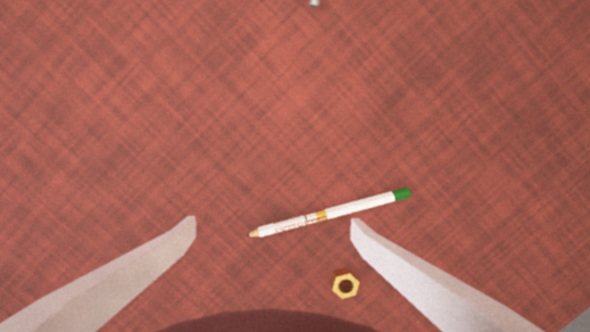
please estimate depth for the spot at pixel <339, 266>
Options: 42 cm | 26 cm

26 cm

please estimate depth for the nut at <347, 288>
Options: 26 cm | 73 cm | 44 cm

26 cm

please estimate depth for the pencil at <332, 213>
Options: 110 cm | 51 cm | 24 cm | 233 cm

24 cm

please estimate depth for the spot at pixel <509, 117>
Options: 47 cm | 89 cm | 25 cm

25 cm

please estimate depth for the spot at pixel <499, 183>
Options: 12 cm | 55 cm | 119 cm | 26 cm

26 cm

please estimate depth for the spot at pixel <562, 177>
Options: 12 cm | 26 cm

26 cm

At what distance from the camera does the spot at pixel <482, 138> appear?
Options: 25 cm | 46 cm

25 cm

